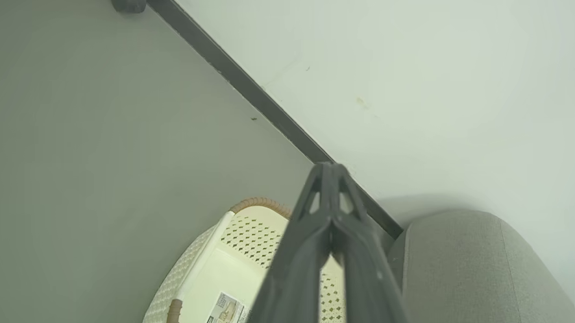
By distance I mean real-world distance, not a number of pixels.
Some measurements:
Straight-line distance, the spot at pixel (424, 312) to the spot at pixel (88, 69): 72.4 centimetres.
Taking the spot at pixel (88, 69) as the reference, the spot at pixel (175, 65) is farther away by 11.2 centimetres.
The distance of the spot at pixel (56, 107) from the spot at pixel (175, 65) is about 22.5 centimetres.
